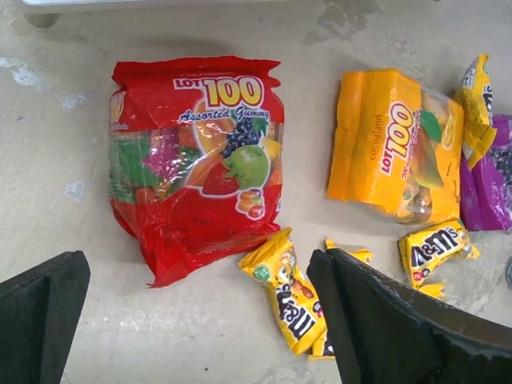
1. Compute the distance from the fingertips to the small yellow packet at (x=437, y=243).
41.4 cm.
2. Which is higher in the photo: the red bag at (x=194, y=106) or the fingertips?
The red bag at (x=194, y=106).
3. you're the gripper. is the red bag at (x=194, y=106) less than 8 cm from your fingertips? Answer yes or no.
No.
